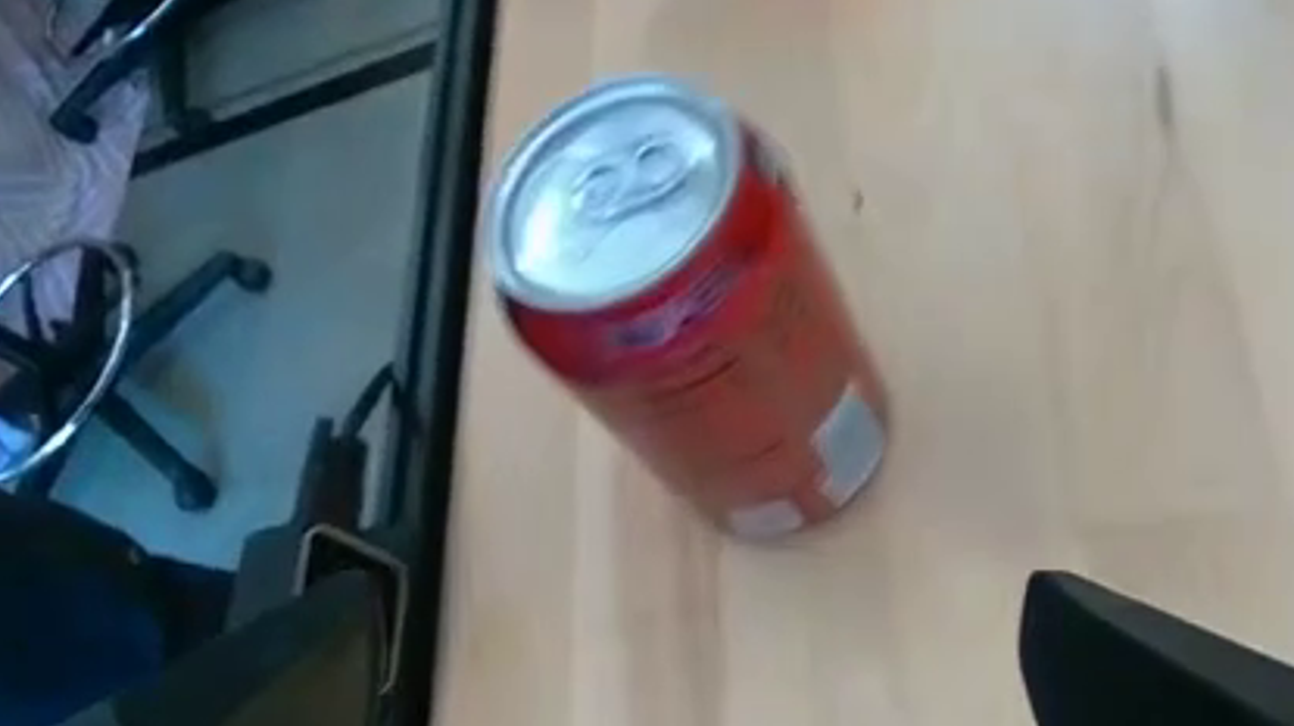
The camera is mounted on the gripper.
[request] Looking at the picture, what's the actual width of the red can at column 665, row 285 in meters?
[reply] 0.057 metres
